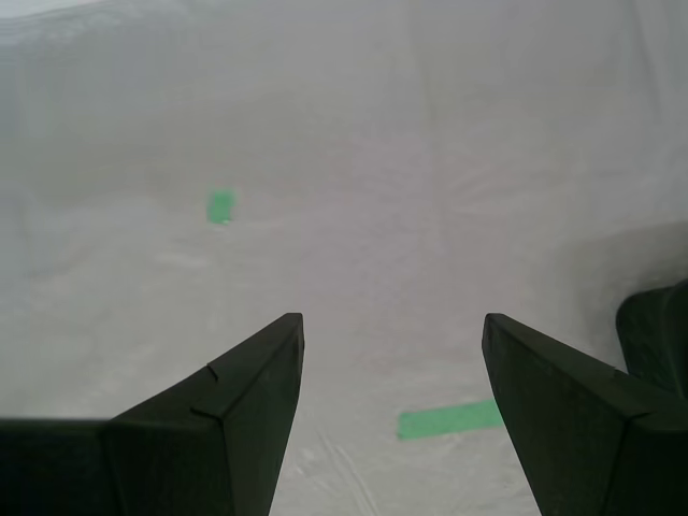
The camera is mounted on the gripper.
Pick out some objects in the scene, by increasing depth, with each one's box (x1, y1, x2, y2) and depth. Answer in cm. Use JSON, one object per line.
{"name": "black object", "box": [616, 282, 688, 399], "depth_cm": 26.2}
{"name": "green tape strip", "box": [398, 400, 503, 440], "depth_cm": 30.3}
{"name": "green tape strip", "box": [206, 190, 235, 224], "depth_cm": 33.3}

